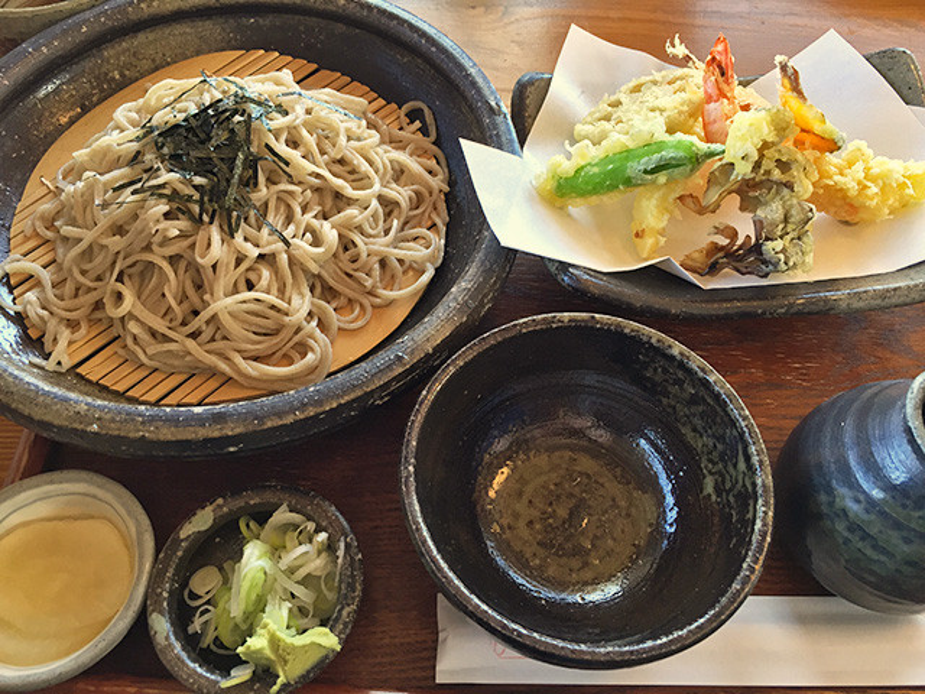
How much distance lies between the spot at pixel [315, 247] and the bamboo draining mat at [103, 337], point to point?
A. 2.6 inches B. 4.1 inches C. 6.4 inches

B. 4.1 inches

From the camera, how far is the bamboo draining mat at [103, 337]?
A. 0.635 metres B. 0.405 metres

B. 0.405 metres

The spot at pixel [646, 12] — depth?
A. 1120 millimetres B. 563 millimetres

B. 563 millimetres

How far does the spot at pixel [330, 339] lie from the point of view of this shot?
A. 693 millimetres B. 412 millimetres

B. 412 millimetres

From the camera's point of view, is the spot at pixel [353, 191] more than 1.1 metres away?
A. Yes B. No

B. No

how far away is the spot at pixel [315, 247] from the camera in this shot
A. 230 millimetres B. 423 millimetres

B. 423 millimetres

